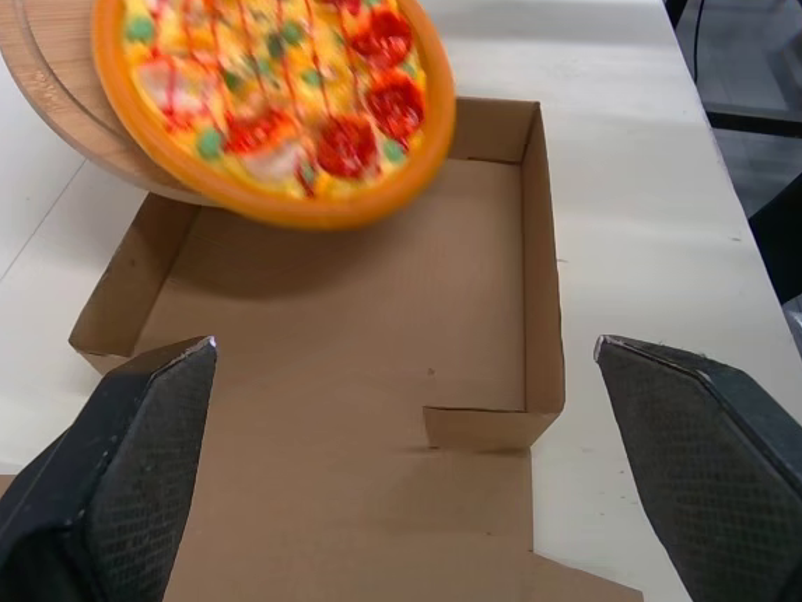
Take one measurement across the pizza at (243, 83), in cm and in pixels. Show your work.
Actual size: about 13.4 cm
Edges: (133, 83), (426, 83)
Size in pixels = 426 - 133 = 293 px
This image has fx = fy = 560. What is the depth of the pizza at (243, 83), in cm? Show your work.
Distance = focal length * actual size / size in pixels = 560 * 13.4 / 293 = 25.6 cm
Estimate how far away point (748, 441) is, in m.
0.063
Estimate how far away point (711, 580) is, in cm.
6.9
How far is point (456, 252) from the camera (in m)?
0.282
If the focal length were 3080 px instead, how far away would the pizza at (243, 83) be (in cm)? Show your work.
Distance = focal length * actual size / size in pixels = 3080 * 13.4 / 293 = 140.9 cm
